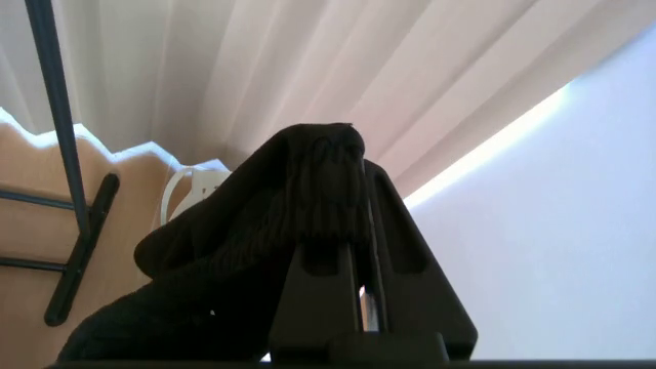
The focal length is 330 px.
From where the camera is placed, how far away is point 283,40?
0.755 meters

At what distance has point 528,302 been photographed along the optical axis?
2.761 feet

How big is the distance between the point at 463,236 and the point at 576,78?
1.738 feet

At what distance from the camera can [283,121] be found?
97.5cm

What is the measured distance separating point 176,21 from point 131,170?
0.527 meters

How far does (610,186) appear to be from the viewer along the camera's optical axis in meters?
0.741

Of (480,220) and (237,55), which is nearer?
(237,55)

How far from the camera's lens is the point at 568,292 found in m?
0.769

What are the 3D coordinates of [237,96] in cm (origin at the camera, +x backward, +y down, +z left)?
(-90.5, -23.8, 24.5)

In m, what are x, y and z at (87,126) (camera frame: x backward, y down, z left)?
(-0.965, -0.169, 0.704)

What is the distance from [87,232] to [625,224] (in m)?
1.238

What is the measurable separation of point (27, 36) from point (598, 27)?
1.266 m

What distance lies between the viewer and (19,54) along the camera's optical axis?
740mm

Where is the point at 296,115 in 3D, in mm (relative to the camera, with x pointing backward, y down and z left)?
(-964, -200, 88)

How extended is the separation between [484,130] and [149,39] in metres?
0.950

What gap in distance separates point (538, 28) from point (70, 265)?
4.083 ft

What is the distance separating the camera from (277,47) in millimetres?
772

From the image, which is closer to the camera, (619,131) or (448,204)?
(619,131)

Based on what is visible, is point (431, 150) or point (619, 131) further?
point (431, 150)

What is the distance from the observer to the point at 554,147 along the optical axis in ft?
2.854

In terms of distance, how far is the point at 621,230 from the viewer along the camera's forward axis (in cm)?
70.6
